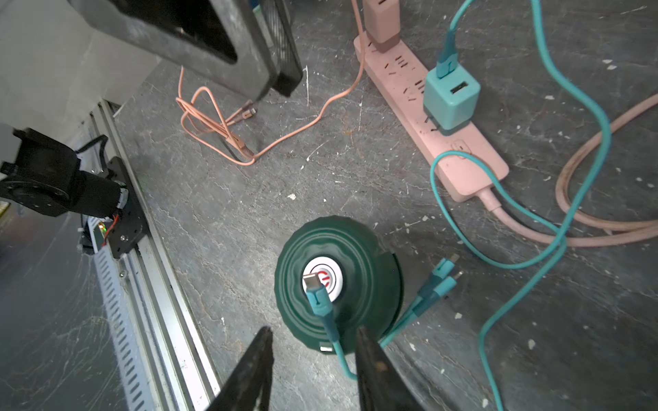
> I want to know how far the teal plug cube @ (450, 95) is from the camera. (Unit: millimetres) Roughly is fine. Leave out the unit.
185
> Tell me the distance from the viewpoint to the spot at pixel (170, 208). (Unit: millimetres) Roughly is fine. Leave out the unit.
367
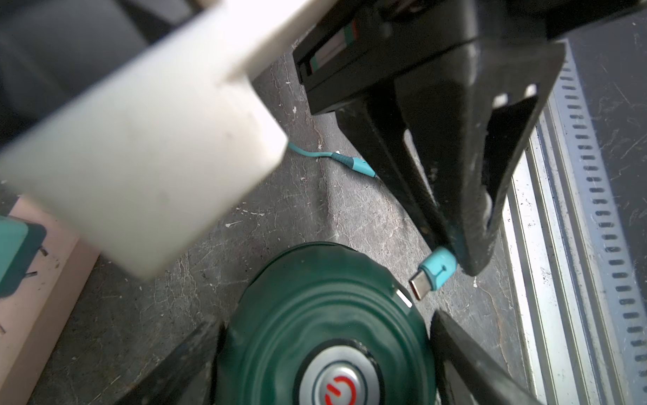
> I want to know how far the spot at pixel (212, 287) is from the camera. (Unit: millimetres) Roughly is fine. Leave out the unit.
179
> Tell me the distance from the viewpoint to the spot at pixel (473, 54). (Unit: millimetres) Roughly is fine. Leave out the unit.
48
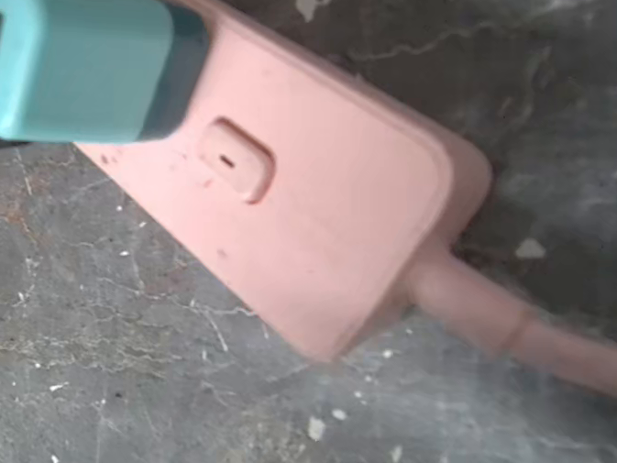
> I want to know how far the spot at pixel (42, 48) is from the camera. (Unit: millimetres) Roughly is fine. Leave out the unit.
96
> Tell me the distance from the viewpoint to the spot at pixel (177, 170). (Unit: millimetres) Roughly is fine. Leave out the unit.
137
